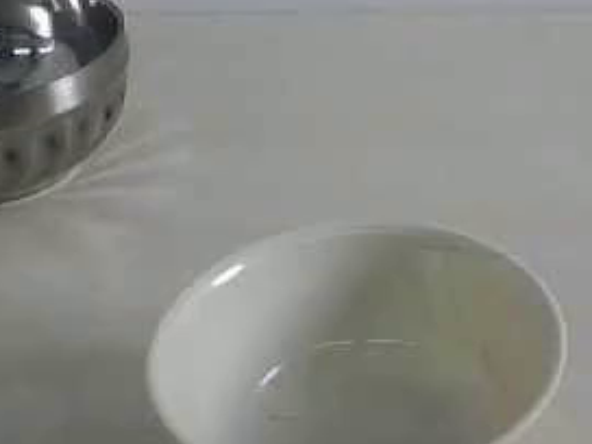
Q1. Give an estimate of the distance between pixel <449, 405> and pixel <122, 418>. In inches, please. Reply in plain English.
A1. Straight line: 4 inches.

Q2. Estimate how far from the lens pixel <101, 334> is. In inches, please. Reply in plain English.
A2. Depth: 17 inches.

Q3. I want to know how far pixel <449, 405> is from the camera. In inches, please. Reply in plain English.
A3. 14 inches from the camera.

Q4. Is the separation between pixel <96, 129> and the camera under 40 inches? Yes or no?
A4. Yes

Q5. Nearer to camera: pixel <138, 312>, or pixel <168, 70>? Reply in plain English.
A5. It's pixel <138, 312>.

Q6. Work out how far pixel <122, 418> is from the camera's viewpoint. In inches, please. Reply in plain English.
A6. That's 15 inches.

Q7. what is distance of pixel <238, 336> to the camera
In inches, please. Reply in plain English.
A7. 15 inches.

Q8. Please estimate how far pixel <238, 336> lies from pixel <138, 312>. In inches, please. Reply in plain English.
A8. That's roughly 3 inches.

